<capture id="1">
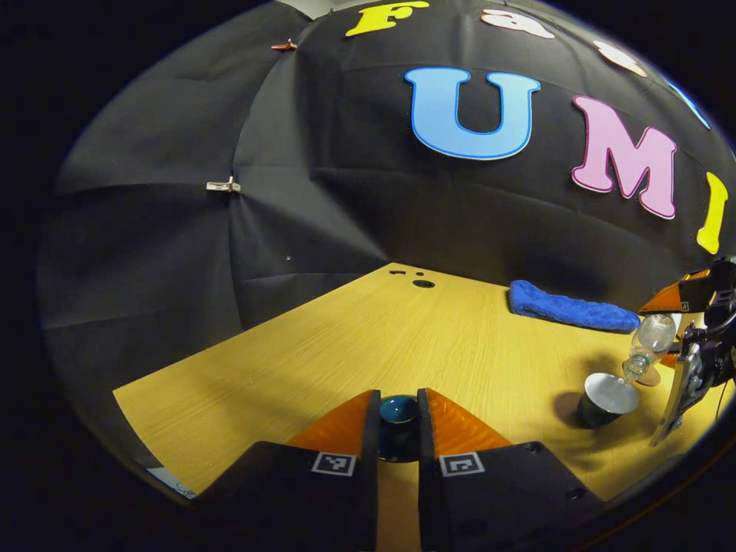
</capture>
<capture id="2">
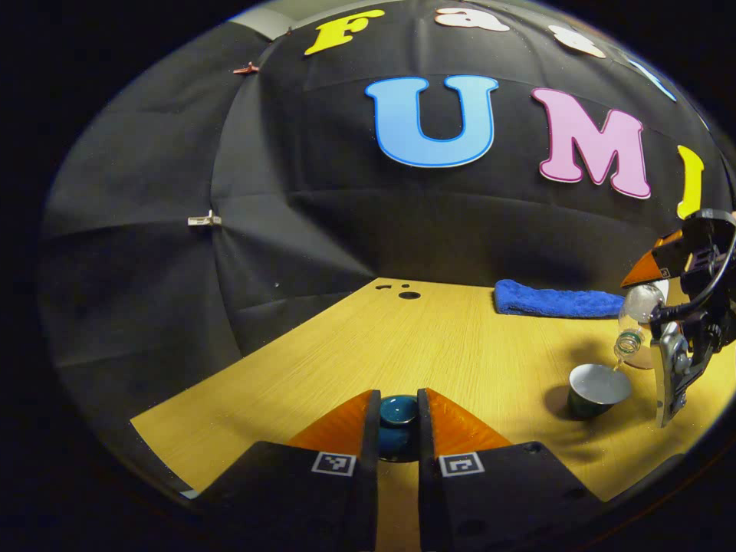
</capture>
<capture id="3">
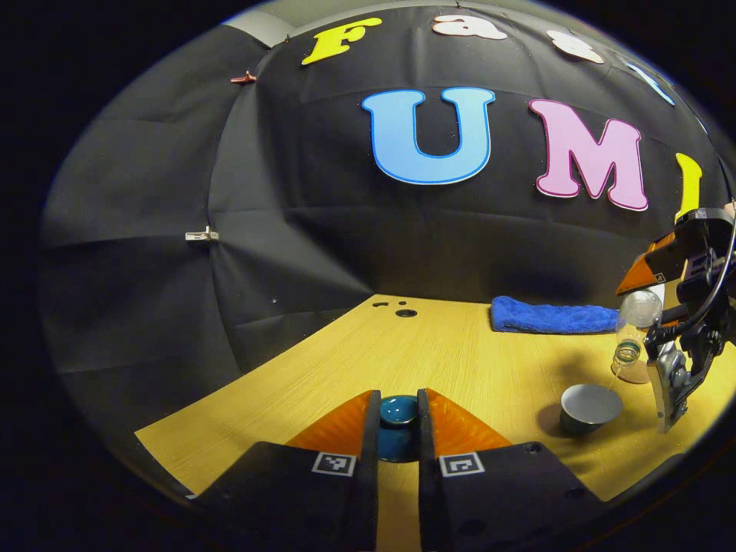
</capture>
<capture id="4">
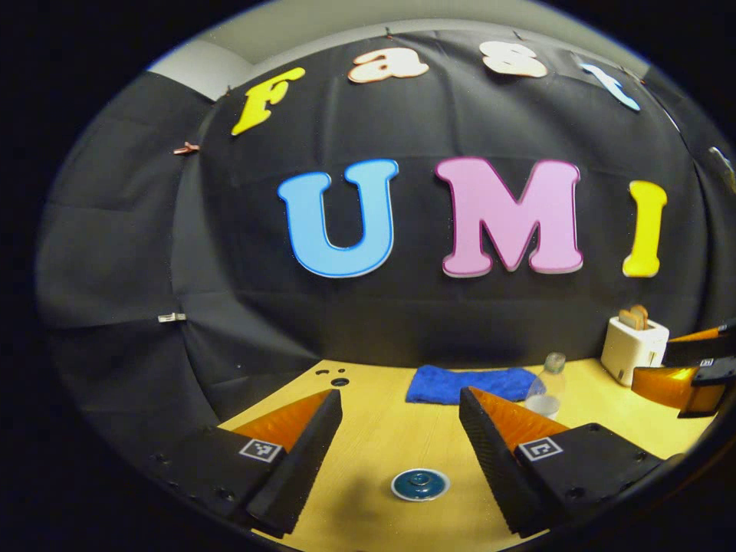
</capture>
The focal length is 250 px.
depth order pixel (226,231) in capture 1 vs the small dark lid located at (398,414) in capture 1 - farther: pixel (226,231) in capture 1
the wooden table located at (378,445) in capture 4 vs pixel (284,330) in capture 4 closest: wooden table located at (378,445) in capture 4
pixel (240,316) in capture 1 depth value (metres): 0.613
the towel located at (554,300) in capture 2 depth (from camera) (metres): 0.444
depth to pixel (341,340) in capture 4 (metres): 0.718
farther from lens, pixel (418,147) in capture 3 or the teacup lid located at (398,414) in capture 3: pixel (418,147) in capture 3
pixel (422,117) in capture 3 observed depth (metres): 0.468
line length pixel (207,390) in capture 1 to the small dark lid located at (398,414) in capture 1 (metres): 0.196
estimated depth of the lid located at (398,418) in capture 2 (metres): 0.107
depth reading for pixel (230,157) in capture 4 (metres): 0.683
